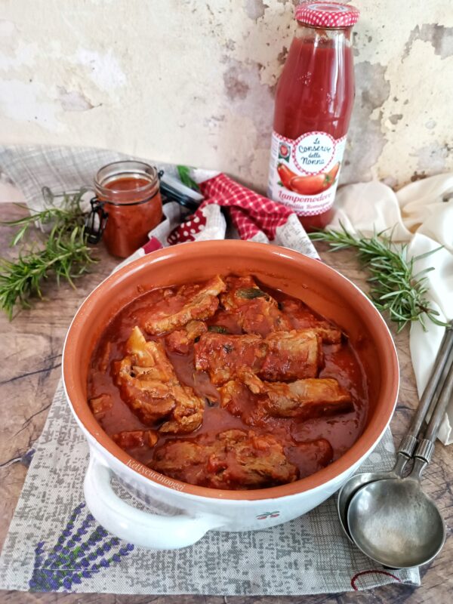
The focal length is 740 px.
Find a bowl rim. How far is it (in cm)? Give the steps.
Location: (216, 493)
Edges: (64, 350), (392, 409)
Size in pixels = sqrt((392 - 64)^2 + (409 - 350)^2) = 333 px
Actual size ≈ 22.7 cm
Distance = focal length * actual size / size in pixels = 740 * 22.7 / 333 = 50.4 cm
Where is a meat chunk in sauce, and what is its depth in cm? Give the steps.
Location: (227, 461)
Edges: (155, 458), (295, 466)
Size in pixels = sqrt((295 - 155)^2 + (466 - 458)^2) = 140 px
Actual size ≈ 9.8 cm
Distance = focal length * actual size / size in pixels = 740 * 9.8 / 140 = 51.8 cm
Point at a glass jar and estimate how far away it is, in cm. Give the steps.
Location: (127, 204)
Edges: (124, 257), (129, 161)
Size in pixels = sqrt((129 - 124)^2 + (257 - 161)^2) = 96 px
Actual size ≈ 9.7 cm
Distance = focal length * actual size / size in pixels = 740 * 9.7 / 96 = 74.8 cm
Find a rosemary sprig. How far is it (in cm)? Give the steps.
Location: (389, 275)
Edges: (340, 226), (446, 325)
Size in pixels = sqrt((446 - 340)^2 + (325 - 226)^2) = 145 px
Actual size ≈ 14.1 cm
Distance = focal length * actual size / size in pixels = 740 * 14.1 / 145 = 72.0 cm
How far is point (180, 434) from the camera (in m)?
0.53
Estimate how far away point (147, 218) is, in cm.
73.7
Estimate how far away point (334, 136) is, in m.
0.70
